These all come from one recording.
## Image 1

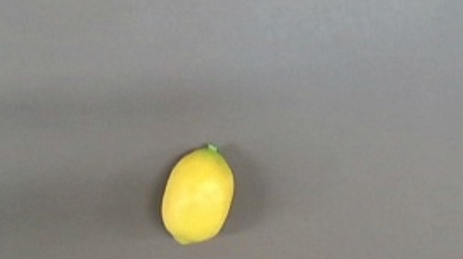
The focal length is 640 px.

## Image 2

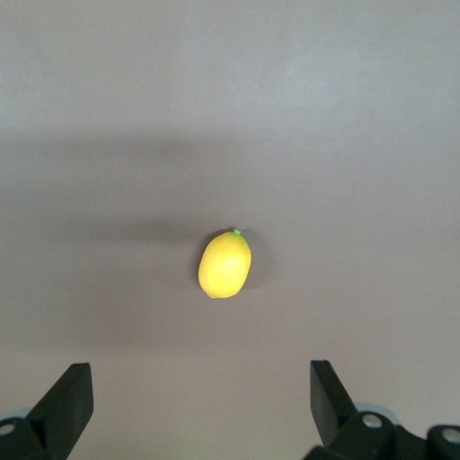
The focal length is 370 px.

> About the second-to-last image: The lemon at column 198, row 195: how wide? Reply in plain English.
About 2.5 inches across.
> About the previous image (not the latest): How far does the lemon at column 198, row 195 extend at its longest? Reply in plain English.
My estimate is 3.6 inches.
